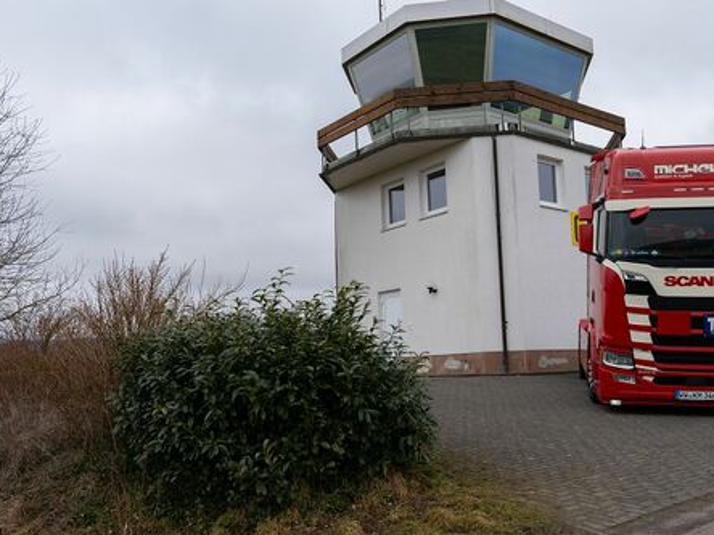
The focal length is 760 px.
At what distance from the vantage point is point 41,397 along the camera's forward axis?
26.0 feet

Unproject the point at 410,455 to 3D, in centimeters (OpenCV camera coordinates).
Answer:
(45, 156, 630)

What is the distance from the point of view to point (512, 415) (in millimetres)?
10599

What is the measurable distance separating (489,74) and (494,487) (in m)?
14.4

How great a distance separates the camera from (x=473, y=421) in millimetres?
10038

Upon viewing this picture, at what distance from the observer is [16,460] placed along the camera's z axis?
7.42 meters

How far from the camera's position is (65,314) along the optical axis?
7.89 metres

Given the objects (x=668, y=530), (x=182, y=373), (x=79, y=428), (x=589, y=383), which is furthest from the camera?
(x=589, y=383)

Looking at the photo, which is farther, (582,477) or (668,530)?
(582,477)

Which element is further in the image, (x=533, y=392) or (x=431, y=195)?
(x=431, y=195)

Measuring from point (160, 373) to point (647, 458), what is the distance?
4723mm

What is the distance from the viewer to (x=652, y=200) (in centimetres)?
1041

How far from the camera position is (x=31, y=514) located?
6.59 m

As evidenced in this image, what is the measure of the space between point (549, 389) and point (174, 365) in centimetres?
926

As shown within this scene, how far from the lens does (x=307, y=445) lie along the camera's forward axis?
5.87 m

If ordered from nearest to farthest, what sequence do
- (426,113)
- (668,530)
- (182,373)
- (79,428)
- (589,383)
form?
(668,530) → (182,373) → (79,428) → (589,383) → (426,113)

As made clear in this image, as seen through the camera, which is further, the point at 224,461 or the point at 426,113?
the point at 426,113

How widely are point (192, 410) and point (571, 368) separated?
13714 millimetres

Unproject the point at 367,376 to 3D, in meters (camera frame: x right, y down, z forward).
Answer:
(0.09, 0.89, 6.17)

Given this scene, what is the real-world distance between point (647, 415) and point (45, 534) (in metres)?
7.73

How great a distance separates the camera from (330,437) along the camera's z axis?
595 centimetres

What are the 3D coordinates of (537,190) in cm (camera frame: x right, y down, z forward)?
(438, -187, 1821)

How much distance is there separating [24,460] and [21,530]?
4.35 ft
